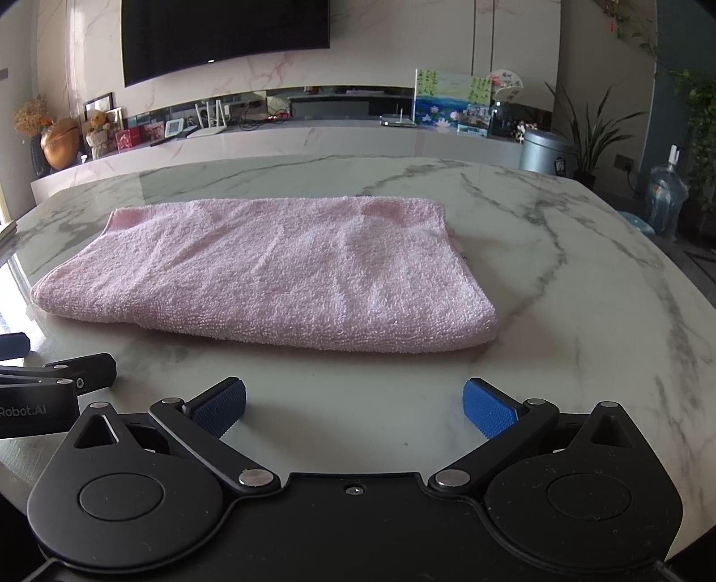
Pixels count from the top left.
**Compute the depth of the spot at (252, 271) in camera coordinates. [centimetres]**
Roughly 19.0 centimetres.

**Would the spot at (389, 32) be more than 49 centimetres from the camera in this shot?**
Yep.

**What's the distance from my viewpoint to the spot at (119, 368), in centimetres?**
Roughly 15.3 centimetres.

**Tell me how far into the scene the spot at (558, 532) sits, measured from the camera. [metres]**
Roughly 0.036 metres.

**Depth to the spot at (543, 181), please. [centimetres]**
Roughly 45.8 centimetres.

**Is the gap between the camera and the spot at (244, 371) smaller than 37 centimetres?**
Yep.

